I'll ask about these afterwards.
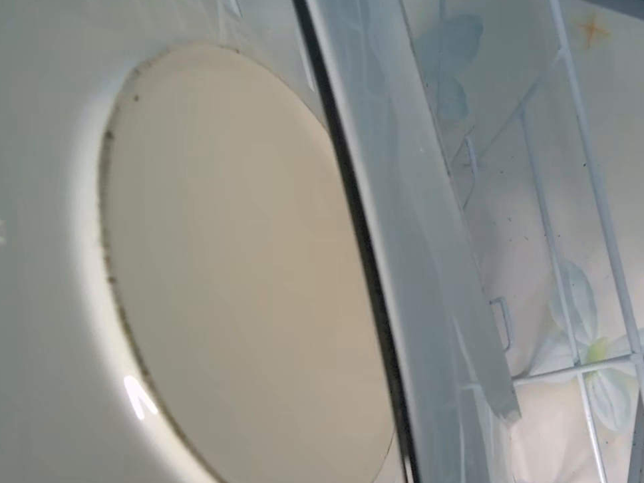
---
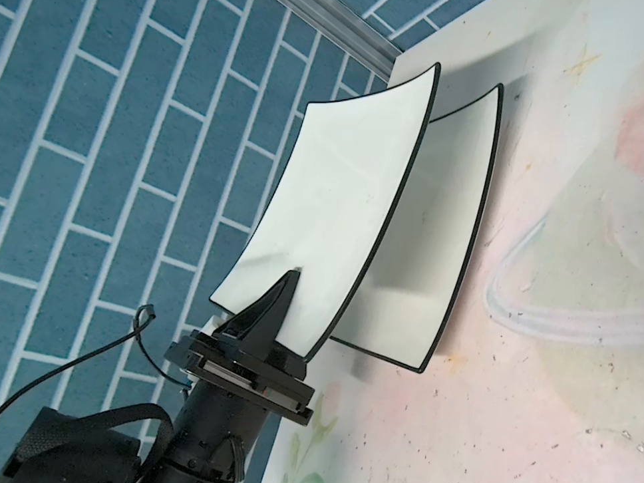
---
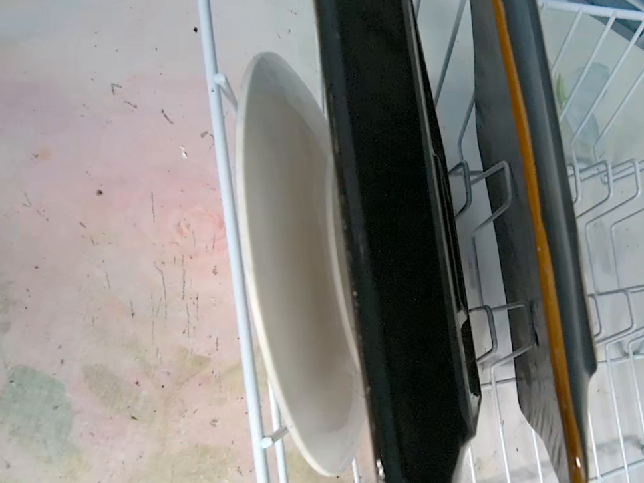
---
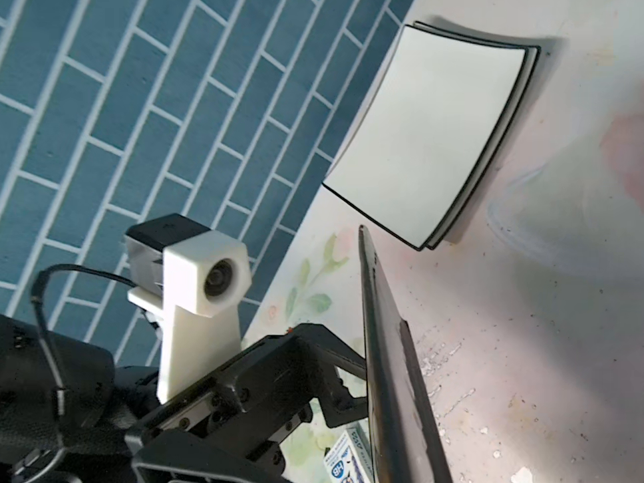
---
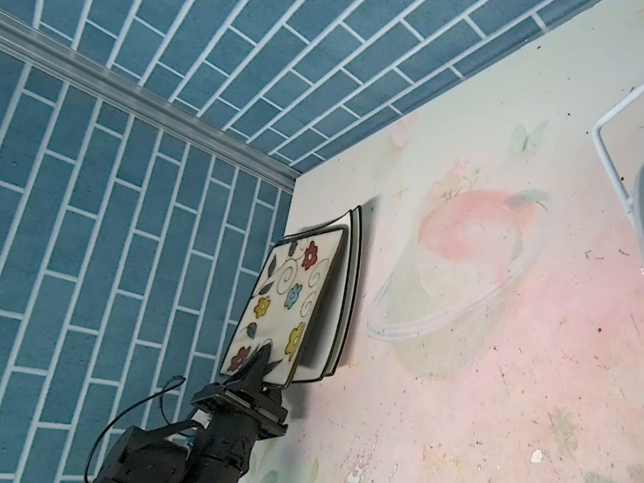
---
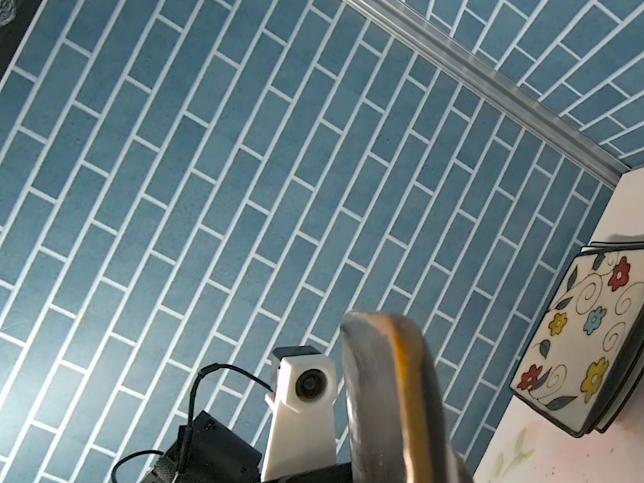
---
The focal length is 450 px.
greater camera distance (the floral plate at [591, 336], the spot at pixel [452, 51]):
The spot at pixel [452, 51].
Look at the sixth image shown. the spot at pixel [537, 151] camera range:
28.5 inches.
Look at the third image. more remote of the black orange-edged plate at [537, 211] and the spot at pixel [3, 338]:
The spot at pixel [3, 338].
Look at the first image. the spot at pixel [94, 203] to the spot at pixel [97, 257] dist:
0.4 inches.
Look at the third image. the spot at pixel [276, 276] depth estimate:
6.2 inches.
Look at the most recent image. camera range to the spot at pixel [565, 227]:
28.0 inches.
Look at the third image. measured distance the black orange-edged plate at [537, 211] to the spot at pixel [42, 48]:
12.9 inches.
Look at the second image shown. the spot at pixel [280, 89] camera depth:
25.2 inches.
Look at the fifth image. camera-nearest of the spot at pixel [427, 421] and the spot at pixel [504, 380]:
The spot at pixel [504, 380].
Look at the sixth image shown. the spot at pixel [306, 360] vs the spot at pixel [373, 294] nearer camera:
The spot at pixel [306, 360].
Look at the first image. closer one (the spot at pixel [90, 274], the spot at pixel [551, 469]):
The spot at pixel [90, 274].
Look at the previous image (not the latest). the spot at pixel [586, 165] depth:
14.2 inches.
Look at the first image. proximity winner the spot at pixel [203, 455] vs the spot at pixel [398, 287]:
The spot at pixel [398, 287].
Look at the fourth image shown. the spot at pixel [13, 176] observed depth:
24.6 inches.
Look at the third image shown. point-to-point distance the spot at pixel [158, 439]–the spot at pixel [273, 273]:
7.3 inches.
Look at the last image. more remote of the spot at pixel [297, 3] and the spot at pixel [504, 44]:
The spot at pixel [297, 3].
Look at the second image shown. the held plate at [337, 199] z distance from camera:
15.2 inches.
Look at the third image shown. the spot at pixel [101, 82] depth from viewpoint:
13.6 inches.
